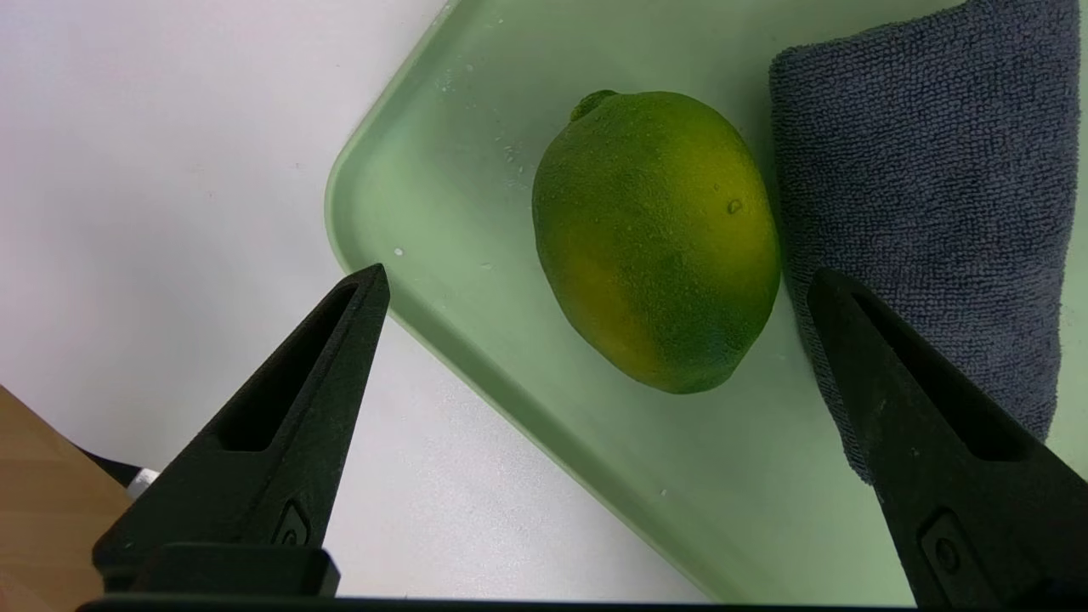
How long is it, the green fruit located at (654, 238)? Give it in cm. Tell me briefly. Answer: Around 8.0 cm long.
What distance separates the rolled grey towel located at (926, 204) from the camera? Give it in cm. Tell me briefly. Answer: 13.3 cm or so.
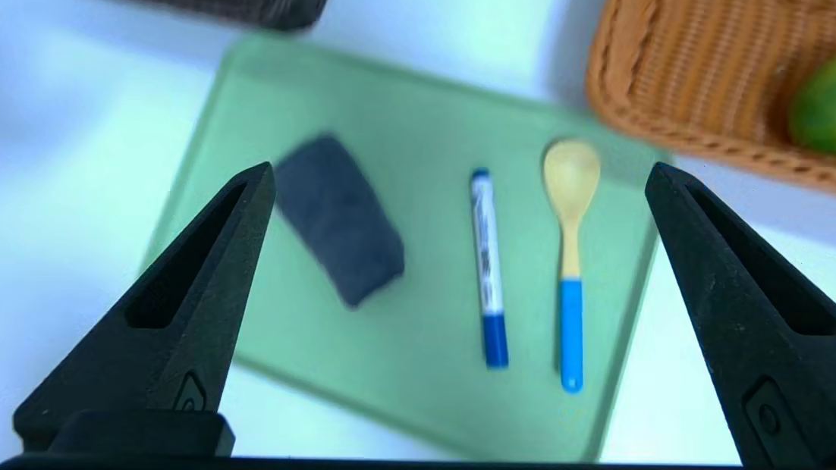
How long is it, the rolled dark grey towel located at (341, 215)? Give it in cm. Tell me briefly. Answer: Around 12.1 cm long.
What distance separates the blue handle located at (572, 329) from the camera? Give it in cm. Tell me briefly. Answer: 34.4 cm or so.
